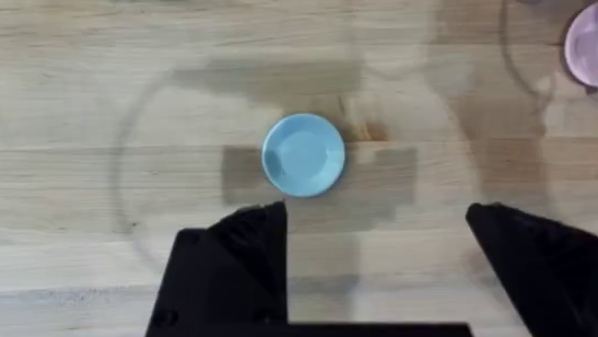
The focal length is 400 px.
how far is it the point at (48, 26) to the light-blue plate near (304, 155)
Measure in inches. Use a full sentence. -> From the point at (48, 26) to the light-blue plate near (304, 155) it is 10.2 inches.
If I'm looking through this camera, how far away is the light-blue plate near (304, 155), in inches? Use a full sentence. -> The z-distance from the camera to the light-blue plate near (304, 155) is 15.3 inches.
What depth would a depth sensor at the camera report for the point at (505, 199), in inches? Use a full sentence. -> Measured from the camera, the point at (505, 199) is 16.5 inches away.
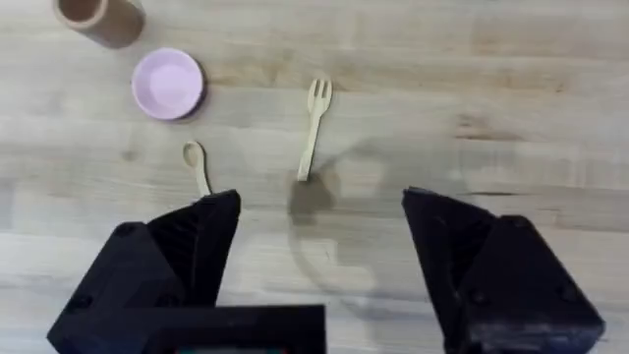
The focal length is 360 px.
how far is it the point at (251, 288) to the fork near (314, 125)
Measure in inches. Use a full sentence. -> From the point at (251, 288) to the fork near (314, 125) it is 7.7 inches.
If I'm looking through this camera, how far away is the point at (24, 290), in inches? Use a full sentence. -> The z-distance from the camera to the point at (24, 290) is 16.4 inches.
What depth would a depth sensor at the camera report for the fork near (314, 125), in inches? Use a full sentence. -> Measured from the camera, the fork near (314, 125) is 15.6 inches away.
